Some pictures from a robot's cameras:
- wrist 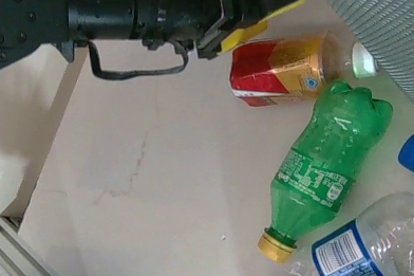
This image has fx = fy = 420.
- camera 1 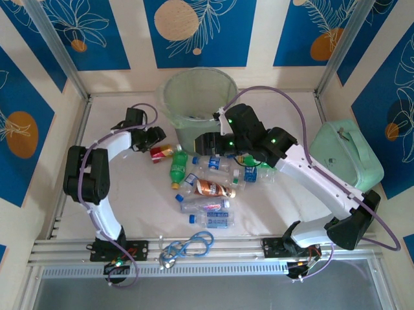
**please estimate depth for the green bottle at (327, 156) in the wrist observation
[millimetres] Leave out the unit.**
329

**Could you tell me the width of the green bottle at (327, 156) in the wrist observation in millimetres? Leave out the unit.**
59

